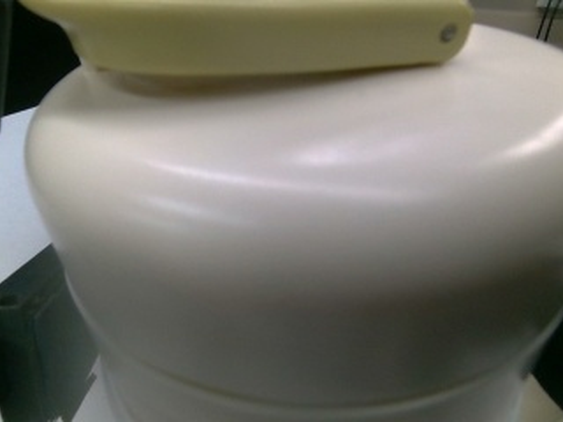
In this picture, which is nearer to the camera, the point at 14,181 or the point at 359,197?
the point at 359,197

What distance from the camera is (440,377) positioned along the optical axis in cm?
5.5

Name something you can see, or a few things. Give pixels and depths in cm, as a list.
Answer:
- jar [328, 247]: 4.6 cm

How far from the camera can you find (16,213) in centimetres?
21.7

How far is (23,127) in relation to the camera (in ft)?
1.059

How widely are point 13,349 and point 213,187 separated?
4.5 centimetres

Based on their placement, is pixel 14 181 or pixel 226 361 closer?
pixel 226 361

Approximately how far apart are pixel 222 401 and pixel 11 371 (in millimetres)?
38

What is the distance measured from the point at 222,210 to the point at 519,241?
3.8 centimetres

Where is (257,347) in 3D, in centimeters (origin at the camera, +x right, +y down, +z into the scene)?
(-0.3, 1.8, 4.9)

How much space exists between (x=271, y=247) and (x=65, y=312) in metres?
0.045

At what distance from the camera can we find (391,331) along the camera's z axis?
4.9cm

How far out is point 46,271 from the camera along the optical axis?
67mm

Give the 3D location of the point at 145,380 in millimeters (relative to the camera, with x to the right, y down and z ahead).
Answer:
(-22, 27, 60)

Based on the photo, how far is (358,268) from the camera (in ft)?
0.150

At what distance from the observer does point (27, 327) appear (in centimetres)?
5.8

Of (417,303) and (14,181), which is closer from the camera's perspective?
(417,303)

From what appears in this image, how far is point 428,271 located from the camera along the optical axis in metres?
0.047
